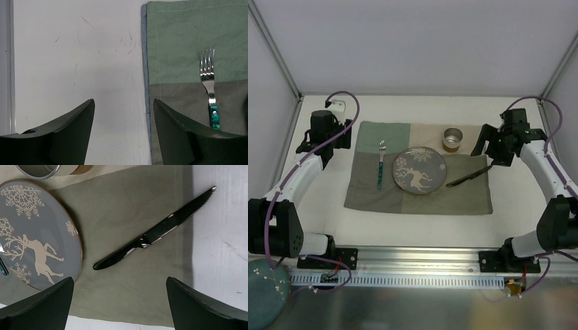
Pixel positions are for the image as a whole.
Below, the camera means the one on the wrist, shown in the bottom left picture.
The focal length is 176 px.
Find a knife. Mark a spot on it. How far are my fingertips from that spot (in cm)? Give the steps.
Where the fingertips would meet: at (119, 282), depth ≈ 14.9 cm
Knife: at (156, 232), depth ≈ 24.4 cm
Forward = object depth − fingertip depth = 24.4 − 14.9 = 9.5 cm
Right of the fingertips ≈ 5.1 cm
Down from the fingertips ≈ -5.8 cm
Total distance = √(forward² + right² + down²) = √(9.5² + 5.1² + (-5.8)²) = 12.2 cm
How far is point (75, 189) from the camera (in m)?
0.260
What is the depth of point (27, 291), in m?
0.405
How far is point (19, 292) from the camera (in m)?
0.422
